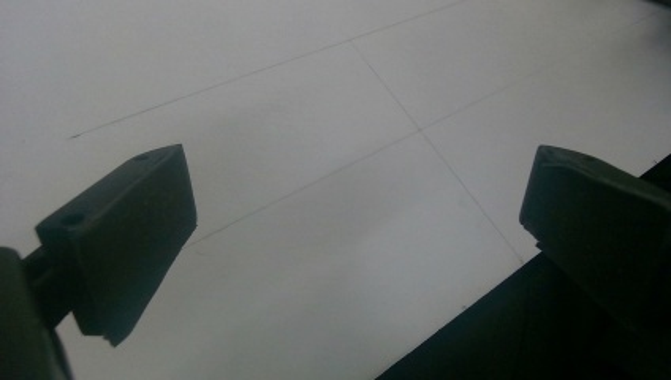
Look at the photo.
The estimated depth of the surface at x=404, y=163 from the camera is 22.6 cm.
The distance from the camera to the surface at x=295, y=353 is 17.0 cm.
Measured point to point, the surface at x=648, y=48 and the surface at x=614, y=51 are 3.8 cm apart.
